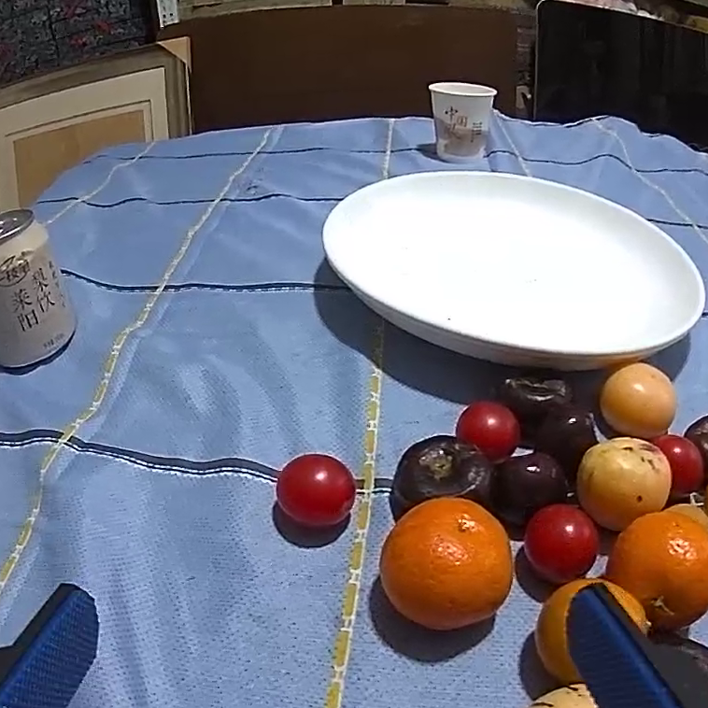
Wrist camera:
If a robot asked for the item further right, in the camera's view, chose wrongly, which did it take, the orange at (445, 559) or the red tomato at (316, 487)? -> the red tomato
To centre the white plate at (502, 268) by extending the frame, which side should I extend, left or right? -> right
Excluding the object nearer the right edge of the view, which one remains, the pale metal can at (9, 272) or the orange at (445, 559)? -> the pale metal can
A tight bounding box around the red tomato at (316, 487) must grow to also include the pale metal can at (9, 272). Which side edge has to be pushed outward, the left or right one? -> left
A time-of-flight sensor at the camera times light round trips. Which gives the longer round trip: the orange at (445, 559) or the pale metal can at (9, 272)? -> the pale metal can
